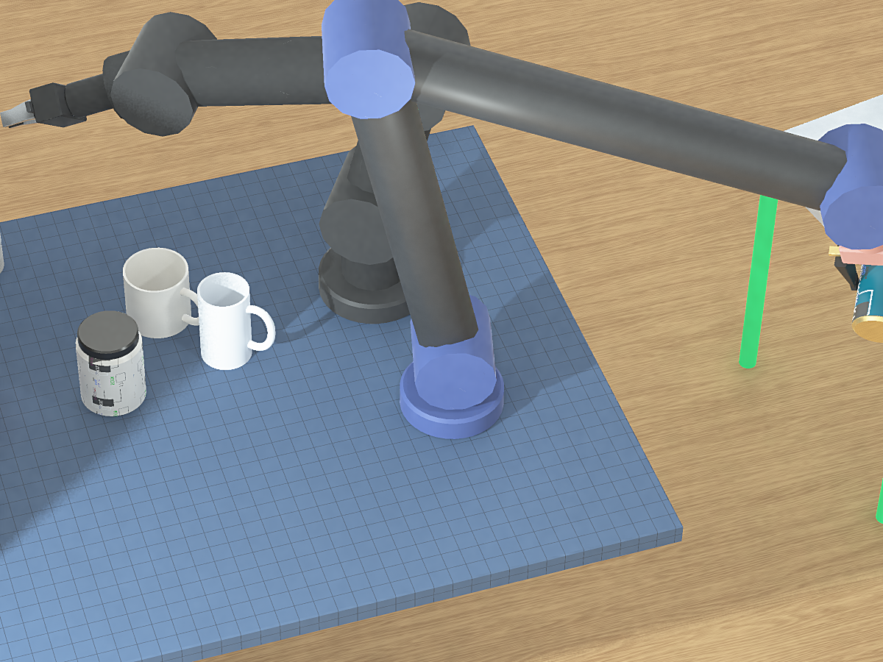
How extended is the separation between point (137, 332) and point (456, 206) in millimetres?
552

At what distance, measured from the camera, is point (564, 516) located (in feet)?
11.250

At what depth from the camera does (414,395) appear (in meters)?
3.523

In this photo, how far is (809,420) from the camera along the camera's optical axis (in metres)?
4.469

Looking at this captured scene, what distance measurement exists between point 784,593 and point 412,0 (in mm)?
1529

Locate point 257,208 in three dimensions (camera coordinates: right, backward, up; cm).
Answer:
(-24.8, -381.7, 16.6)

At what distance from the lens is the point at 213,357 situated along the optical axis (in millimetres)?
3587

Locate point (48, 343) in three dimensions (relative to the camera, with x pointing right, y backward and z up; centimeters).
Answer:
(-50.5, -362.8, -1.6)

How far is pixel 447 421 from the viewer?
3.494 m

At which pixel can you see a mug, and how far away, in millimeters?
(228, 321), 3539 millimeters

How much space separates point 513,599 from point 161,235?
82.9 centimetres

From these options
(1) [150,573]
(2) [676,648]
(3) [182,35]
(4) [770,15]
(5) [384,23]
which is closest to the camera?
(5) [384,23]

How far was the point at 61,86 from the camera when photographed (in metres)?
3.628

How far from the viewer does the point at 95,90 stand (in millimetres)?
3614

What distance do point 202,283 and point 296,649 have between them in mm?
779

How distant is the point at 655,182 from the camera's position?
4.868 m

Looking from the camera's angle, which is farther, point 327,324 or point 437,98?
point 327,324

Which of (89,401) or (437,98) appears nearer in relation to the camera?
(437,98)
